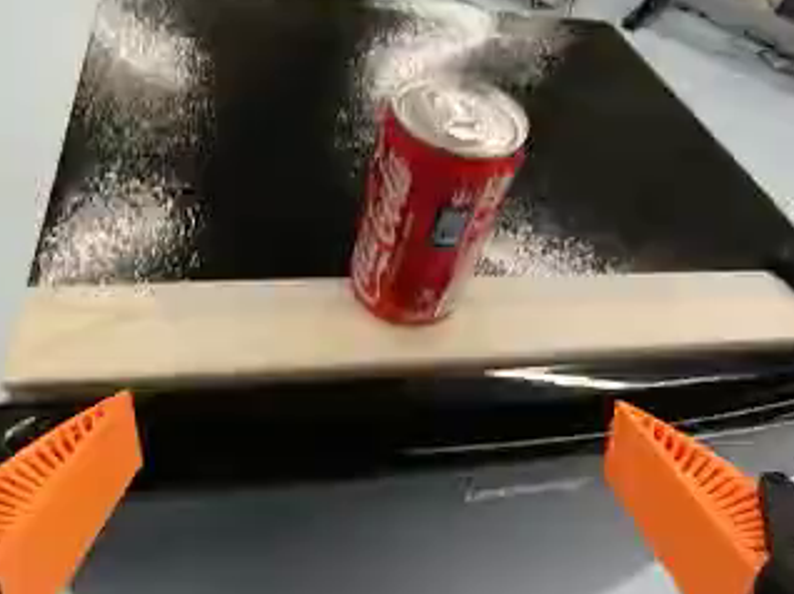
Suppose a pointer is wrongly resting on the pale wooden strip at (151, 333) instead of the red can at (450, 138). To fix it, should it slide right or left in the picture?

right

Once the image is turned upside down by a half-turn rotation, is the red can at (450, 138) on the left or right of the pale wooden strip at (151, 333)?

left

